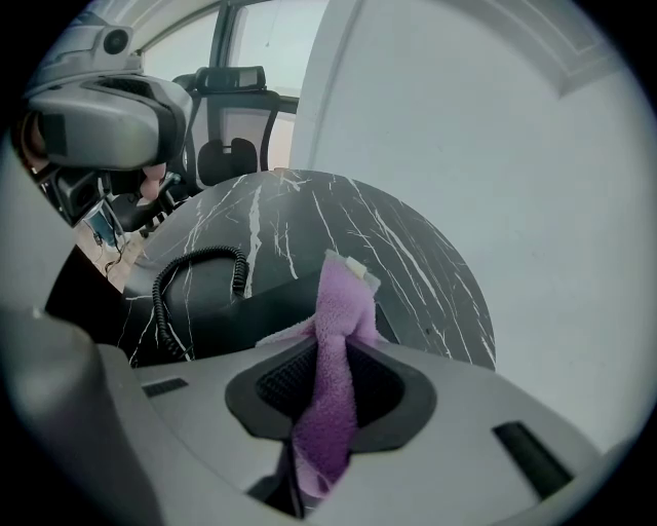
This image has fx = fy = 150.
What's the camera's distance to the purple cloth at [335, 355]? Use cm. 9.5 centimeters
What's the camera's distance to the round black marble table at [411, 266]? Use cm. 32.2 centimeters
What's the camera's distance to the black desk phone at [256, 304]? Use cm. 13.6 centimeters
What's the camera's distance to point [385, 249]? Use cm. 33.5 centimeters
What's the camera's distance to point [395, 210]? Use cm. 47.2 centimeters
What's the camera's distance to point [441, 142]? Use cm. 47.4 centimeters
